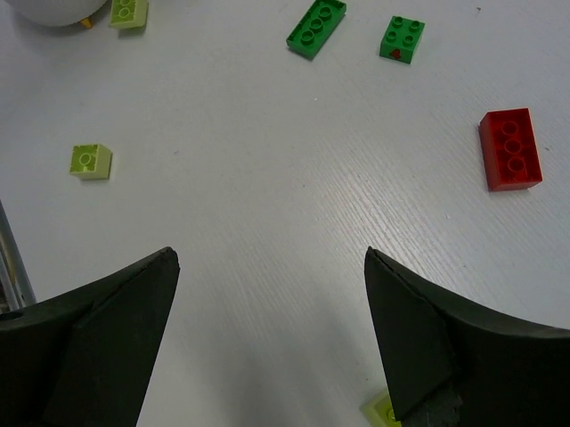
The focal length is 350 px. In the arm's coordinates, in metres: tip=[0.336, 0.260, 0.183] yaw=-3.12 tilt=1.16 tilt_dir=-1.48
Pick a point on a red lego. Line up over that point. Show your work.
Red lego: pixel (505, 131)
Where the gripper would land: (309, 286)
Offset right in the picture ≈ 0.169 m
Offset up in the picture ≈ 0.125 m
Picture right, in the arm's axes = (cos(yaw), sin(yaw)) = (cos(-3.12), sin(-3.12)) = (-1.000, -0.022)
Picture up, in the arm's axes = (-sin(yaw), cos(yaw)) = (0.022, -1.000)
Move = offset right × picture right + offset up × picture up = 0.169 × (-1.000, -0.022) + 0.125 × (0.022, -1.000) = (-0.166, -0.129) m
Target = tip + move = (0.336, 0.260) + (-0.166, -0.129) = (0.170, 0.131) m
Distance to move = √((-0.166)² + (-0.129)²) = 0.210 m
Lined up before moving (within 0.02 m)? 0.210 ≥ 0.02, so no
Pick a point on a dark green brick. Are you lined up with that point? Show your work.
Dark green brick: pixel (403, 36)
Where the gripper would land: (309, 286)
Offset right in the picture ≈ 0.093 m
Offset up in the picture ≈ 0.228 m
Picture right, in the arm's axes = (cos(yaw), sin(yaw)) = (cos(-3.12), sin(-3.12)) = (-1.000, -0.022)
Picture up, in the arm's axes = (-sin(yaw), cos(yaw)) = (0.022, -1.000)
Move = offset right × picture right + offset up × picture up = 0.093 × (-1.000, -0.022) + 0.228 × (0.022, -1.000) = (-0.088, -0.230) m
Target = tip + move = (0.336, 0.260) + (-0.088, -0.230) = (0.248, 0.030) m
Distance to move = √((-0.088)² + (-0.230)²) = 0.246 m
Lined up (within 0.02 m)? 0.246 ≥ 0.02, so no
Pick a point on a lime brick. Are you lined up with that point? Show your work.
Lime brick: pixel (90, 159)
Where the gripper would land: (309, 286)
Offset right in the picture ≈ -0.221 m
Offset up in the picture ≈ 0.127 m
Picture right, in the arm's axes = (cos(yaw), sin(yaw)) = (cos(-3.12), sin(-3.12)) = (-1.000, -0.022)
Picture up, in the arm's axes = (-sin(yaw), cos(yaw)) = (0.022, -1.000)
Move = offset right × picture right + offset up × picture up = -0.221 × (-1.000, -0.022) + 0.127 × (0.022, -1.000) = (0.224, -0.122) m
Target = tip + move = (0.336, 0.260) + (0.224, -0.122) = (0.560, 0.138) m
Distance to move = √(0.224² + (-0.122)²) = 0.255 m
Lined up (within 0.02 m)? 0.255 ≥ 0.02, so no
